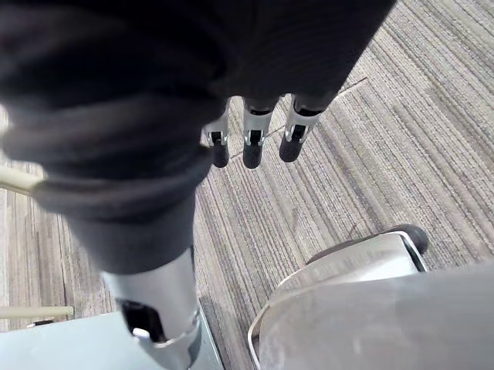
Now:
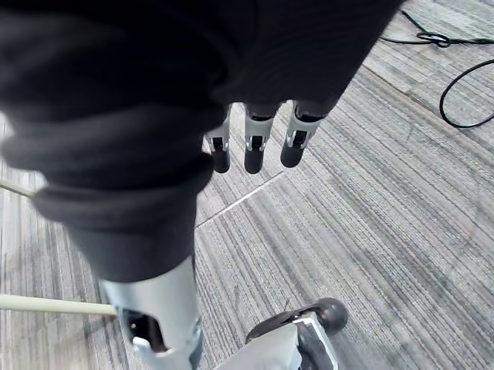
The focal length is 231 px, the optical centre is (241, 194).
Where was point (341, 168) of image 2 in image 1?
[445, 74]
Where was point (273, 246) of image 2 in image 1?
[344, 167]
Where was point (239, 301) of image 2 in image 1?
[297, 223]
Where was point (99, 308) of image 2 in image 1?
hidden
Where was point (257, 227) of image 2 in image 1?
[324, 144]
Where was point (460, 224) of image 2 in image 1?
out of view
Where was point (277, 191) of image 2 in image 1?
[356, 103]
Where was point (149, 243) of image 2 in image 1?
on the gripper
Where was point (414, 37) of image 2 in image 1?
out of view
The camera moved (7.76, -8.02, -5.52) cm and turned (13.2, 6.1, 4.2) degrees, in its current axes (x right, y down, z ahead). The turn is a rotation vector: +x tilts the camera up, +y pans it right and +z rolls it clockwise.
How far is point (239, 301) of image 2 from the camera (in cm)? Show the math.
In image 1: (297, 223)
Lens distortion: small
Corrected for the turn = (297, 223) rotated by (-13.2, -6.1, -4.2) degrees = (278, 275)
Disparity in x = 278 - 239 = 39 px
Pixels from centre = 278 - 241 = 37 px
Depth = (focal length × move right - pixels from centre × move ahead) / disparity = (231 × 7.76 - 37 × (-5.52)) / 39 = (1792.56 - (-204.24)) / 39 = 1996.8 / 39 = 51.2 cm
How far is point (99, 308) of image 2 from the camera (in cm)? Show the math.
In image 1: hidden, so can't triangulate
Depth by eye ≈ 54.4 cm
